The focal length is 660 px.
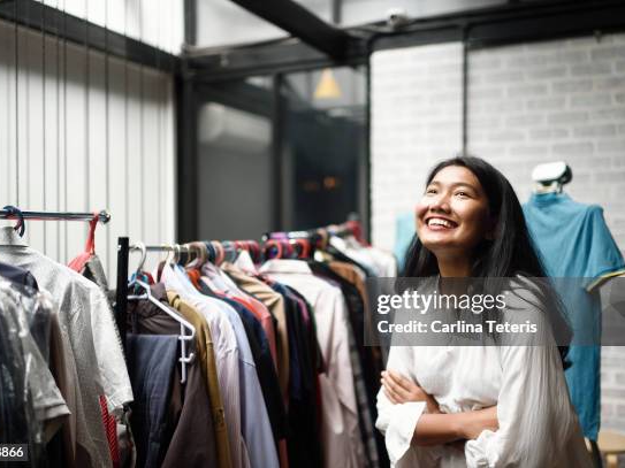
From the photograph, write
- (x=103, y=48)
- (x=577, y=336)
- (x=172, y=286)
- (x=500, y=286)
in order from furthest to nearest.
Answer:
1. (x=103, y=48)
2. (x=577, y=336)
3. (x=172, y=286)
4. (x=500, y=286)

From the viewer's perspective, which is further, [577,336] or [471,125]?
[471,125]

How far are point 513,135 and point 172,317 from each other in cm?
250

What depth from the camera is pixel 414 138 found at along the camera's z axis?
3.95 metres

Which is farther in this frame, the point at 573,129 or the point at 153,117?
the point at 153,117

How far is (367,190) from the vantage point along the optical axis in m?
4.09

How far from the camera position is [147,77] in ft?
13.9

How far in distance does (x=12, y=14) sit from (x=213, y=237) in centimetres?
239

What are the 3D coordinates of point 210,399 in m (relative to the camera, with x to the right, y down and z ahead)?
(-0.28, 0.46, 1.83)

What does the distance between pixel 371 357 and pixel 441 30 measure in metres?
2.15

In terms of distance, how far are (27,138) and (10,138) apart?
18cm

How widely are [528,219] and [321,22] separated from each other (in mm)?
1583

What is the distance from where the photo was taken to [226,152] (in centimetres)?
455

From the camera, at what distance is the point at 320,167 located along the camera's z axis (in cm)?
433

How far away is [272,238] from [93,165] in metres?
1.19

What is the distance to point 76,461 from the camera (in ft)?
4.84

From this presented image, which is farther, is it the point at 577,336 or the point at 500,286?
the point at 577,336

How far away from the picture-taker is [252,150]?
14.7 feet

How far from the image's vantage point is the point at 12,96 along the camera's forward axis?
9.18ft

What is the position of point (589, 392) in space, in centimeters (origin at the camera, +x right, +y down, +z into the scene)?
(107, 61, 257)

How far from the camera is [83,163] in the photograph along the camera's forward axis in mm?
3271

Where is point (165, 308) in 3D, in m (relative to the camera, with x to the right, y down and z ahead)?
(-0.42, 0.21, 1.87)

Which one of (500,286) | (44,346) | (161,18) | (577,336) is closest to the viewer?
(44,346)
